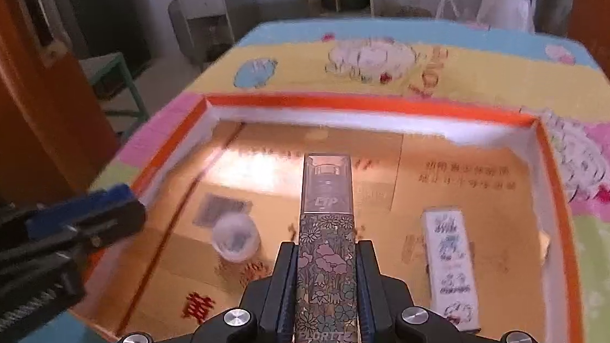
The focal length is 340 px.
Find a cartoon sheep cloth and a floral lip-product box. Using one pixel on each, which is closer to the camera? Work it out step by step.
Cartoon sheep cloth: pixel (366, 59), depth ≈ 38.3 cm
Floral lip-product box: pixel (327, 334), depth ≈ 9.2 cm
Compare the depths: 9.2 < 38.3
Closer to the camera: floral lip-product box
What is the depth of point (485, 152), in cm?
24.6
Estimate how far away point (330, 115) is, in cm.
28.3
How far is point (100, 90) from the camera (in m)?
2.115
